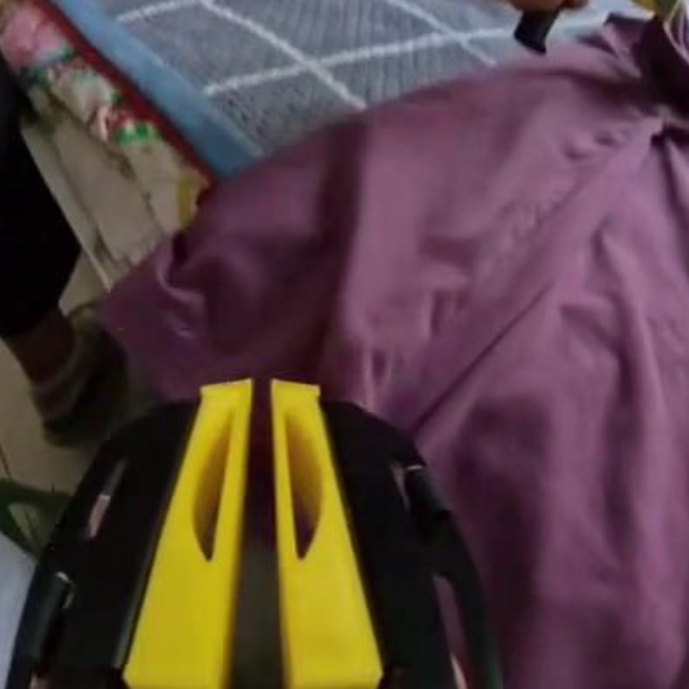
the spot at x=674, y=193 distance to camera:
33.1 centimetres.
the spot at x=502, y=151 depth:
31.7 centimetres.
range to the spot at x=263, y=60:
35.6 centimetres.
